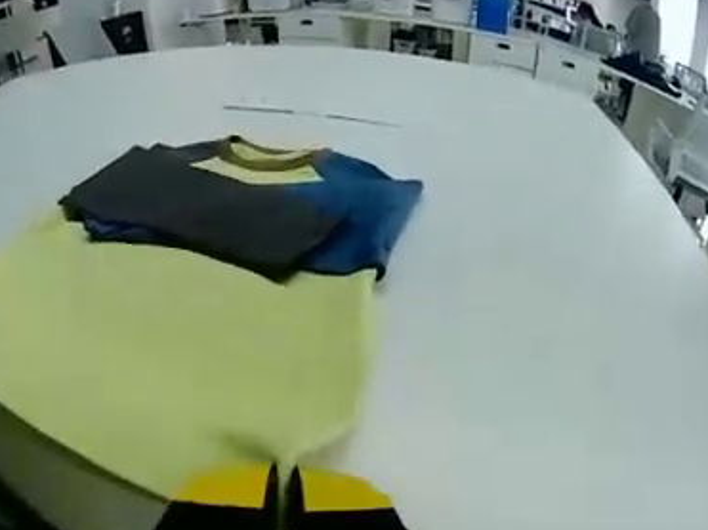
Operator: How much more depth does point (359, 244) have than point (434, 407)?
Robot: Seen from the camera, point (359, 244) lies further off than point (434, 407) by about 0.096 m.
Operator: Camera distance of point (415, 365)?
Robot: From the viewpoint of this photo, point (415, 365) is 0.239 m away.
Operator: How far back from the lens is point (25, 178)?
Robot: From the lens, point (25, 178) is about 0.421 m away.
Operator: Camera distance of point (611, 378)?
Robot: Point (611, 378) has a depth from the camera of 0.234 m.
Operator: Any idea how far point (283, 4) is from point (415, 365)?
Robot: Between point (283, 4) and point (415, 365), the distance is 2.590 m.
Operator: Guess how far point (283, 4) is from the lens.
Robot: The range from the camera to point (283, 4) is 2.136 m.
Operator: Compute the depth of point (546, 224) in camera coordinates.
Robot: The distance between the lens and point (546, 224) is 0.376 m.
